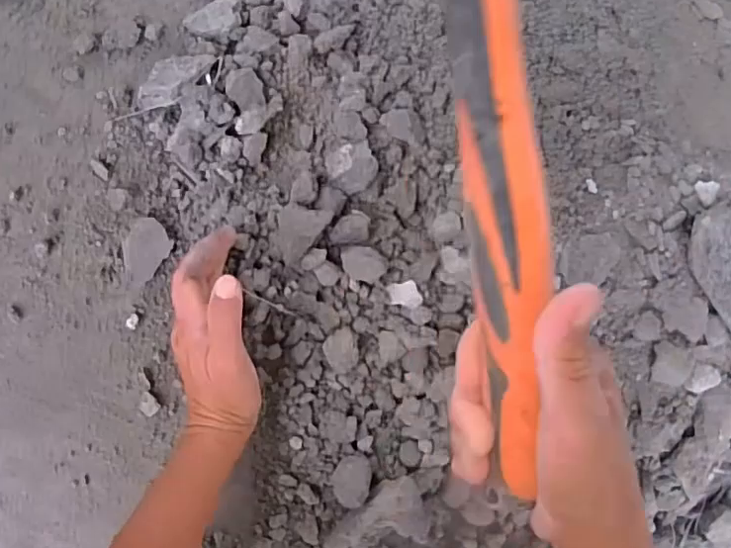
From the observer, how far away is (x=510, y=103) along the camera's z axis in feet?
0.62

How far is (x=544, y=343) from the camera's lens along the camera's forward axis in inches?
7.48

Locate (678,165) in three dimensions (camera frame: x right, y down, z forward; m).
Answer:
(0.269, -0.108, 0.484)

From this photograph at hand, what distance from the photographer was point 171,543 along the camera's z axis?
31.3 cm

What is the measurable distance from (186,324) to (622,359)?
35.2cm

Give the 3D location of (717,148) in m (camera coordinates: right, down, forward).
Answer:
(0.310, -0.130, 0.483)

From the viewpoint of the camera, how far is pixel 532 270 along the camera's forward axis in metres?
0.20

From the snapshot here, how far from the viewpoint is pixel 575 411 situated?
192mm

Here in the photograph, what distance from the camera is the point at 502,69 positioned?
186mm

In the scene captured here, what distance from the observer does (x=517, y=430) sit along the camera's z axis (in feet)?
0.73

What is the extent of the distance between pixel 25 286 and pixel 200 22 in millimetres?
259

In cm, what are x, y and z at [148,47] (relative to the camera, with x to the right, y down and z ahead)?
(-19.0, -20.0, 47.8)

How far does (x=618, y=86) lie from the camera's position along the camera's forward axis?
0.50 m

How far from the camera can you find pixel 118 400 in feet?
1.32

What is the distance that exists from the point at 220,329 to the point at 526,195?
0.22 m
